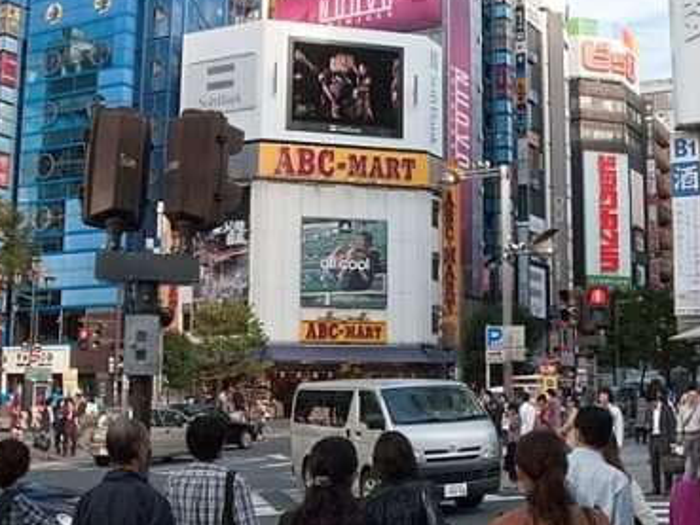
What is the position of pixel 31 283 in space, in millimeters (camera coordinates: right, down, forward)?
(-17766, 1152, 64119)

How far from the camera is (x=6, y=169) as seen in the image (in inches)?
2977

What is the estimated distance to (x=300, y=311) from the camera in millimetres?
66106

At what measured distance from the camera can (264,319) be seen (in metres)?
65.3

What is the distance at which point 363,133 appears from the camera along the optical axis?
227 feet

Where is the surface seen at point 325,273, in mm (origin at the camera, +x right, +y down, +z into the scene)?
(-1448, 680, 67384)

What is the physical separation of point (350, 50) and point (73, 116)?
60.9 ft

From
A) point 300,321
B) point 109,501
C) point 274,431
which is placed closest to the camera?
point 109,501

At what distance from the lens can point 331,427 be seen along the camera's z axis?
57.3 feet

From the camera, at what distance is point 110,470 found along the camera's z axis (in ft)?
17.6

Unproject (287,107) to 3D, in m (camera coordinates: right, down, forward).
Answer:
(-3.78, -9.51, 68.21)

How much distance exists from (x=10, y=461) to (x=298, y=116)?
63.3 metres

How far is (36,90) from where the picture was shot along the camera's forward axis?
245 ft

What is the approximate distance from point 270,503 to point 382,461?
45.7 feet

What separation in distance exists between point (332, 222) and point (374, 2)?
56.5 feet

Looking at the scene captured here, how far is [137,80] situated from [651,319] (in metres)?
36.2

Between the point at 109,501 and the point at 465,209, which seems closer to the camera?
the point at 109,501

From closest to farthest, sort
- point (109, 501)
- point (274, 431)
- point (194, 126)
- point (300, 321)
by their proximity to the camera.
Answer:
point (109, 501) → point (194, 126) → point (274, 431) → point (300, 321)

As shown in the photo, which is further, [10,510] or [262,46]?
[262,46]

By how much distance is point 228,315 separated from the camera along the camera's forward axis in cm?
5610

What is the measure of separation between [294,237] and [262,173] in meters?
4.31

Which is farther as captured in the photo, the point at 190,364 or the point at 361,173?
the point at 361,173

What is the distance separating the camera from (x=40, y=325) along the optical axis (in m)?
75.5
